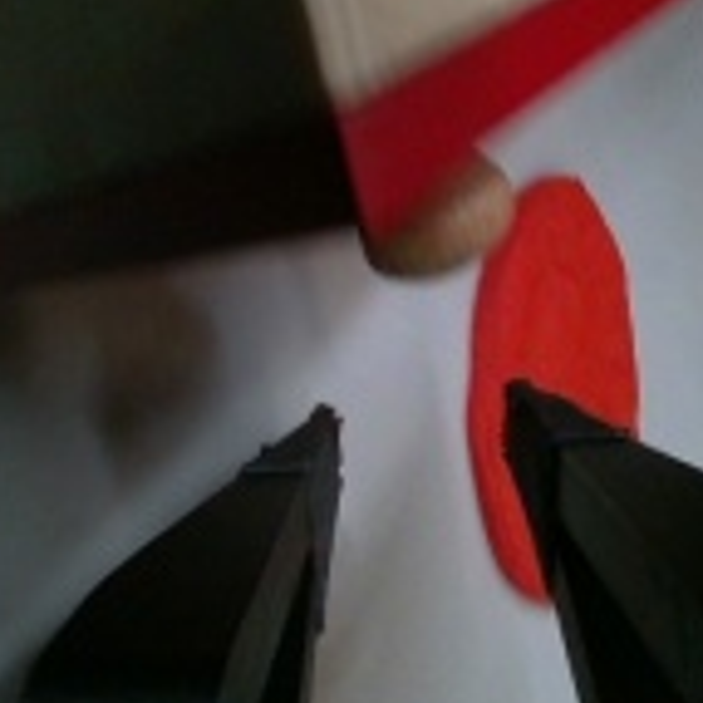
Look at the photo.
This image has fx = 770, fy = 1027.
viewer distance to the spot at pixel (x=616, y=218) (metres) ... 0.248
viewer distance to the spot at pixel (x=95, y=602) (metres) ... 0.087
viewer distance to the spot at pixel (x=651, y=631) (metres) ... 0.086
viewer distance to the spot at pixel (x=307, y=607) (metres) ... 0.121
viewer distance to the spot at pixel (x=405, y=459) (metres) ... 0.177
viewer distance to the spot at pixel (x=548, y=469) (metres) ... 0.121
